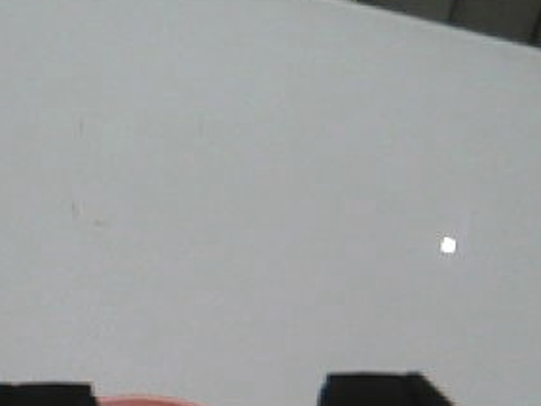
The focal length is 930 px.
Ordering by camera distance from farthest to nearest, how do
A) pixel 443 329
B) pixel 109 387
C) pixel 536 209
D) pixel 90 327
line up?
pixel 536 209, pixel 443 329, pixel 90 327, pixel 109 387

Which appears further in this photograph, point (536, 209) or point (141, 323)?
point (536, 209)

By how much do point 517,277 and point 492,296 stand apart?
2.8 cm

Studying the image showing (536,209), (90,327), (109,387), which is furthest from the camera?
(536,209)

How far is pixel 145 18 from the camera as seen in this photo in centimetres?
78.4

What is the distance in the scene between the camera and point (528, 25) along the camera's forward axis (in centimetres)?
126.2

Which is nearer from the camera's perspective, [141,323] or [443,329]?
[141,323]

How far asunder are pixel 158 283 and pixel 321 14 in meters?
0.379

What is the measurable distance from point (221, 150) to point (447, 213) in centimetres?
15.8

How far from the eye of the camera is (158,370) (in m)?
0.487

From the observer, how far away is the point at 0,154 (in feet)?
2.002

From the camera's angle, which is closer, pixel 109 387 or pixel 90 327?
pixel 109 387

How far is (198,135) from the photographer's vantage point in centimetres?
66.3

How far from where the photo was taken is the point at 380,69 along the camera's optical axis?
773 millimetres

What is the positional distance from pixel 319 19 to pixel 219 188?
0.878ft

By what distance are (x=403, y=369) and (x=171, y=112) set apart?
26.7 centimetres

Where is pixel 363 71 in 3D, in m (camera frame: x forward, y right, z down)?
(0.766, 0.075, -0.107)

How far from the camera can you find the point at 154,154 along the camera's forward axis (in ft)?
2.090

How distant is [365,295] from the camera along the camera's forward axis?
559 mm

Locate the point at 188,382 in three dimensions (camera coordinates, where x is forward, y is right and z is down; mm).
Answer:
(484, -42, 93)

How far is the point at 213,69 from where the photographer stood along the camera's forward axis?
2.413 ft

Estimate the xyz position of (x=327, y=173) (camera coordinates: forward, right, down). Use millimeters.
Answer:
(650, 39, -20)

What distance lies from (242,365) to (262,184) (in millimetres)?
163
